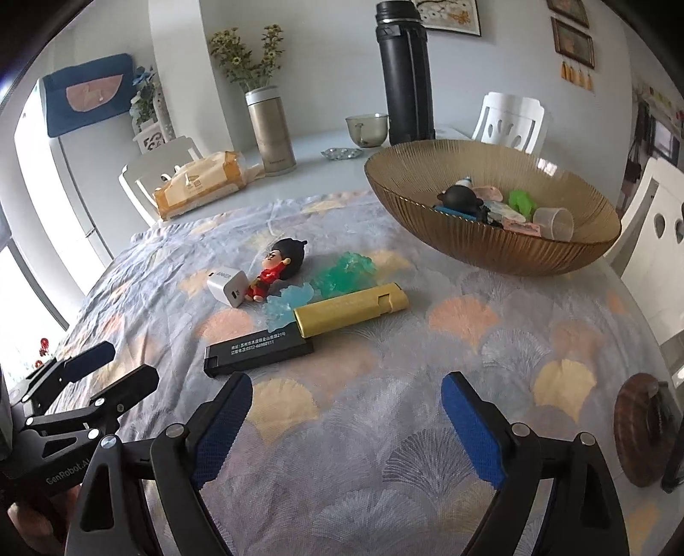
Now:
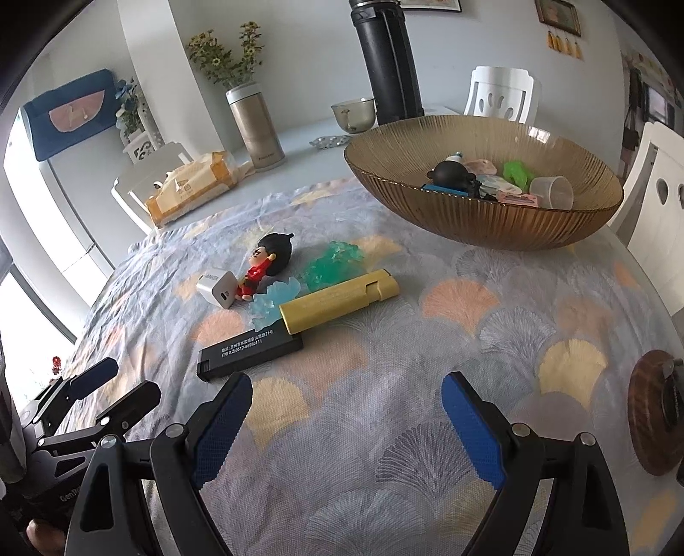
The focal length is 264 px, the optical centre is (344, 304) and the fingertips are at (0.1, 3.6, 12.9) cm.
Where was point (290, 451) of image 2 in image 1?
[298, 450]
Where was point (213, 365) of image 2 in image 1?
[222, 362]
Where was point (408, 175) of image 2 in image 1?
[420, 195]
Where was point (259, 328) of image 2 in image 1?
[272, 329]
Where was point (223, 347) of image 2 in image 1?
[232, 344]
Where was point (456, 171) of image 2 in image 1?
[466, 196]
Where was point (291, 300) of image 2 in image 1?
[306, 305]
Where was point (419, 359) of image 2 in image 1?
[425, 369]
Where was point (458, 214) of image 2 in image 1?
[466, 236]
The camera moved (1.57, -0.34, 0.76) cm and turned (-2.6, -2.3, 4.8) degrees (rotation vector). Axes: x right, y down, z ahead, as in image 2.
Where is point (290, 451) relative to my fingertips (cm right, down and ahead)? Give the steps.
Same point in image 1: (298, 450)
Lens distortion: too large to triangulate
Depth ~ 12.6 cm
Right of the camera ~ -2.9 cm
Down from the camera ~ 8.0 cm
From the fingertips = (right, down, depth) - fingertips = (-2.9, 8.0, 12.6) - (0.1, 3.6, 12.9) = (-3.0, 4.4, -0.3) cm
If I closed now, would that point be between the fingertips? no
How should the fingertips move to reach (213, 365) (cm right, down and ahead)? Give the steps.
Same point in image 1: (222, 362)
Lens distortion: too large to triangulate
Depth ~ 16.2 cm
Right of the camera ~ -8.9 cm
Down from the camera ~ 4.2 cm
From the fingertips = (right, down, depth) - fingertips = (-8.9, 4.2, 16.2) - (0.1, 3.6, 12.9) = (-9.0, 0.6, 3.3) cm
If I closed now, would that point be between the fingertips? no
